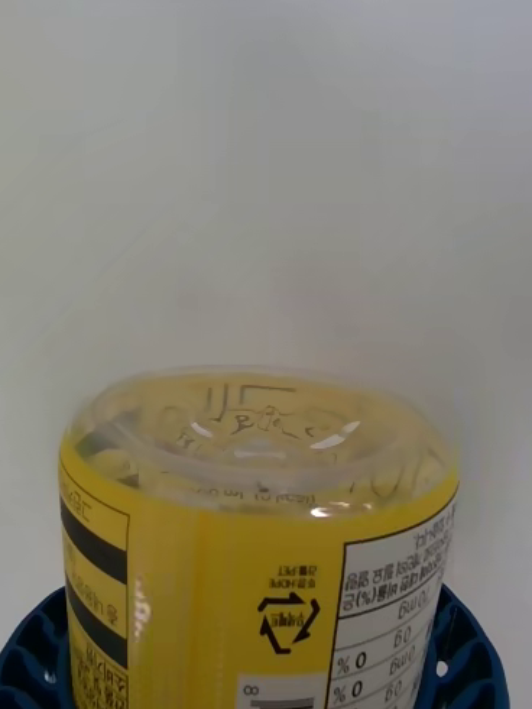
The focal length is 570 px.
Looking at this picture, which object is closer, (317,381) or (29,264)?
(317,381)

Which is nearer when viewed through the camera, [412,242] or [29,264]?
[412,242]

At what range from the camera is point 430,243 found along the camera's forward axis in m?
0.16

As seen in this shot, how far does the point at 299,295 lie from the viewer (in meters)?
0.17

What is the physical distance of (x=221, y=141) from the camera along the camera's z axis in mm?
176

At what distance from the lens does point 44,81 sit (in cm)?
18.9

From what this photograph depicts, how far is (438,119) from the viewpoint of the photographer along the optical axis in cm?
16.1

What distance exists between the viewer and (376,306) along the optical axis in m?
0.17

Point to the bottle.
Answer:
(255,575)

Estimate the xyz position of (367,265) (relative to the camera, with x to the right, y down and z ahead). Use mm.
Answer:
(29, -25, 168)

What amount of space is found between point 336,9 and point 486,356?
0.347 feet

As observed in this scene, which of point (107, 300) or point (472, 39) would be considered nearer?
point (472, 39)

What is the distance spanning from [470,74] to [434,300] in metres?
0.06

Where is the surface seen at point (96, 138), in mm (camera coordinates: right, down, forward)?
(-55, -70, 186)

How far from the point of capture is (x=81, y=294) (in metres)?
0.19

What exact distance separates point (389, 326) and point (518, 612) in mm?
93

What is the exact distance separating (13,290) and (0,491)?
0.08 meters

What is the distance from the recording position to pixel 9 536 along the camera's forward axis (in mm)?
208
